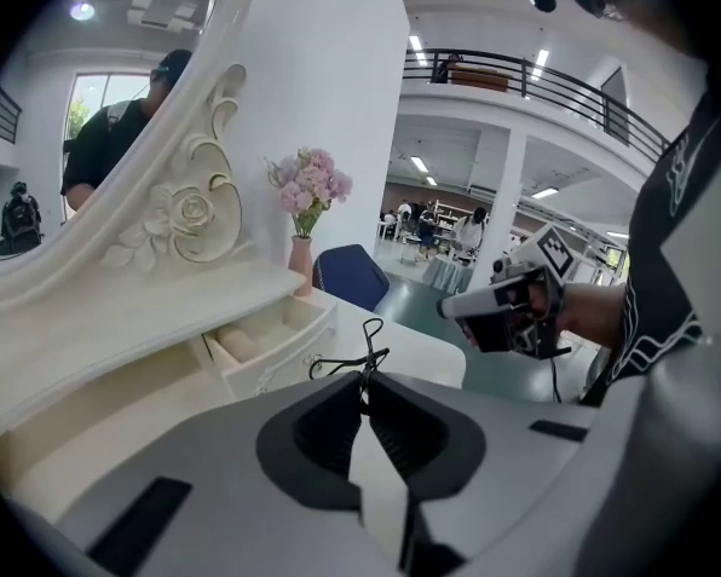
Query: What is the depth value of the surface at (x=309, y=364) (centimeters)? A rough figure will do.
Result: ~20 cm
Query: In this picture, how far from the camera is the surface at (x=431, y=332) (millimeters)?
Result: ~1701 mm
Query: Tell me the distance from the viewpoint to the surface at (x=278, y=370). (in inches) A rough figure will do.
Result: ~7 in
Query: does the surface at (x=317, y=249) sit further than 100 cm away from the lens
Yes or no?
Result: no
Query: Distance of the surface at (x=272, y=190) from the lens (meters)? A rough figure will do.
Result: ~0.33 m
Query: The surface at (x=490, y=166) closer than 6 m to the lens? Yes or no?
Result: yes
